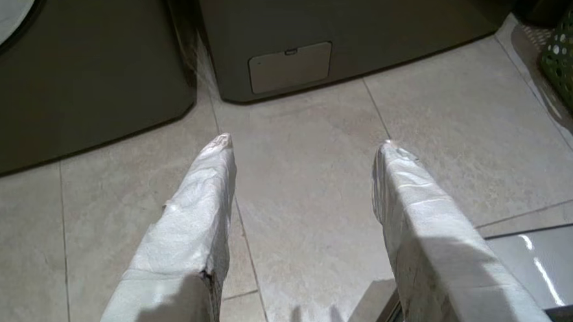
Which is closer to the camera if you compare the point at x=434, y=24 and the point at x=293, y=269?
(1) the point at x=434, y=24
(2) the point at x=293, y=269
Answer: 2
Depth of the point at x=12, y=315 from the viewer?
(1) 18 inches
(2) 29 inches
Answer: 2
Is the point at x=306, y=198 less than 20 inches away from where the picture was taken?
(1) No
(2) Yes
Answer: 1
